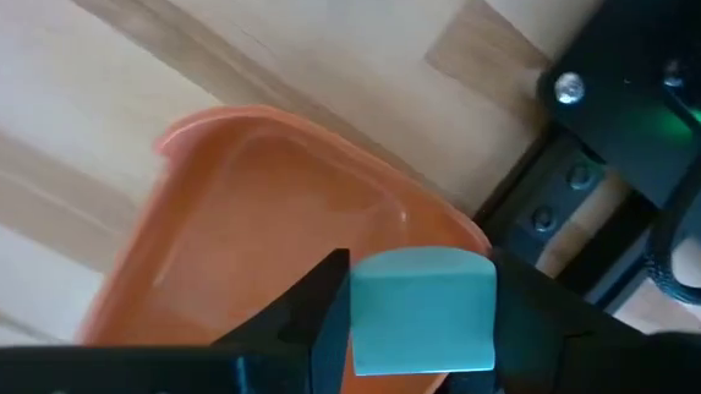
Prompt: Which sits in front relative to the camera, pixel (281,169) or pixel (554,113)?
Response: pixel (554,113)

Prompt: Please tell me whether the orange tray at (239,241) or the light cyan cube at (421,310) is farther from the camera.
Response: orange tray

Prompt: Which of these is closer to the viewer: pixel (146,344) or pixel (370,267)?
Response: pixel (370,267)

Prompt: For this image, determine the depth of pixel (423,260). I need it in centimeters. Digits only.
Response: 9.6

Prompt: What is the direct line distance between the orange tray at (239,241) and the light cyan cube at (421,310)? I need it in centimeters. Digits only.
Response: 9.8

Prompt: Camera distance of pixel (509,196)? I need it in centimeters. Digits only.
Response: 15.4

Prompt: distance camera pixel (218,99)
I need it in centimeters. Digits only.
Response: 15.1

